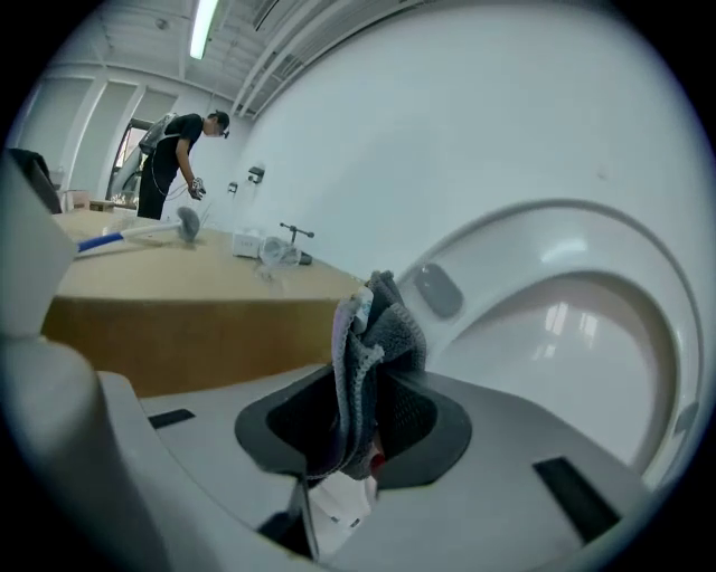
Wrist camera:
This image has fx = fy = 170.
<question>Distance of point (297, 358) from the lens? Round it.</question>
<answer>9 in</answer>
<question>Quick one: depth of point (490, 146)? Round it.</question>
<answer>10 in</answer>
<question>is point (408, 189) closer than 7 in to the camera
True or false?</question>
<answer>false</answer>
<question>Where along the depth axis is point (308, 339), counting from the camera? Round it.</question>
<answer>10 in</answer>
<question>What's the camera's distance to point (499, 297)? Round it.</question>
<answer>4 in</answer>
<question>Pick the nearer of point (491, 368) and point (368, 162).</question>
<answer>point (491, 368)</answer>
